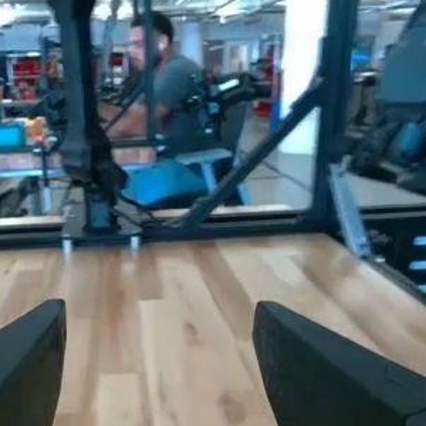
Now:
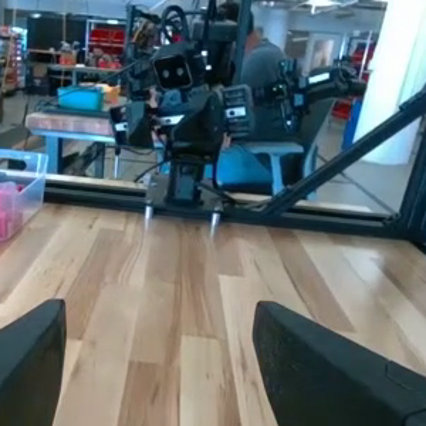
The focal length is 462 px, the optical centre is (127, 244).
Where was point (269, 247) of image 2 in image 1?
[189, 262]
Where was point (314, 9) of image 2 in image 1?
[223, 18]
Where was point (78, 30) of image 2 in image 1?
[0, 66]
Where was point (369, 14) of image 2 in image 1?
[274, 18]
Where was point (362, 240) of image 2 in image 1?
[279, 239]
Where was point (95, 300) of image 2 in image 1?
hidden
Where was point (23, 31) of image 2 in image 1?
out of view
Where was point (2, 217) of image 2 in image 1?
out of view
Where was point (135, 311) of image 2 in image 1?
hidden
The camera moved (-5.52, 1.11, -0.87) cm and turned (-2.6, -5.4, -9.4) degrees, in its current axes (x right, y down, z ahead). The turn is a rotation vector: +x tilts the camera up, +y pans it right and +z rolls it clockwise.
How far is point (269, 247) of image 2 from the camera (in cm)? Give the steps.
In image 1: (189, 262)
Lens distortion: small
Corrected for the turn = (189, 262) rotated by (2.6, 5.4, 9.4) degrees = (232, 255)
Disparity in x = 232 − 269 = -37 px
Pixels from centre = 232 − 127 = 105 px
Depth = (focal length × move right − pixels from centre × move ahead) / disparity = (462 × (-5.52) − 105 × (-0.87)) / (-37) = (-2550.24 − (-91.35)) / (-37) = -2458.89 / (-37) = 66.5 cm
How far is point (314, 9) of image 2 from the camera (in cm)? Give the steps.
In image 1: (223, 18)
Lens distortion: small
Corrected for the turn = (223, 18) rotated by (2.6, 5.4, 9.4) degrees = (312, 8)
Disparity in x = 312 − 314 = -2 px, too small to triangulate
Estimated depth ≈ 370.0 cm
